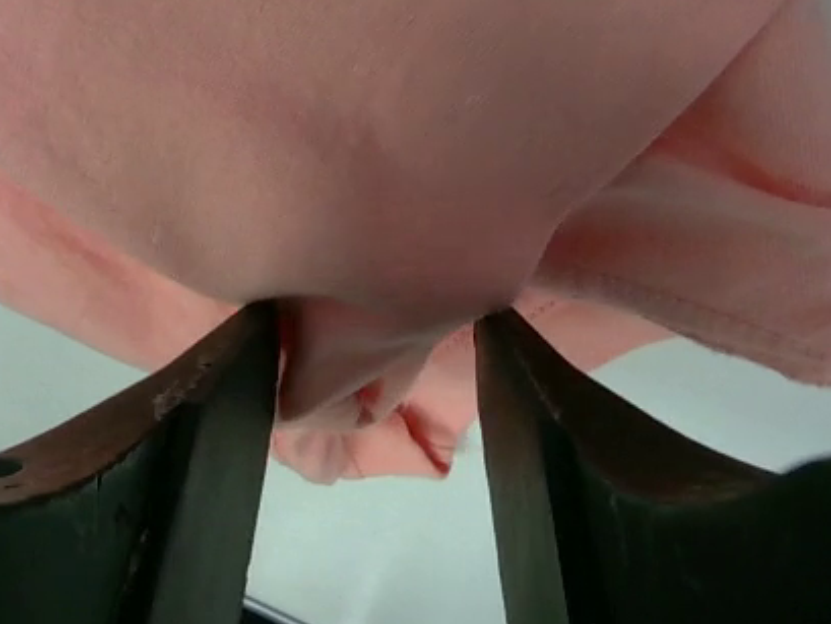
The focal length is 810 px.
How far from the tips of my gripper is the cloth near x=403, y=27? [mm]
65
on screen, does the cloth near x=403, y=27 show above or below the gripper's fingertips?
above
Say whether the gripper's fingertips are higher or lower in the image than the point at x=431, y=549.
higher
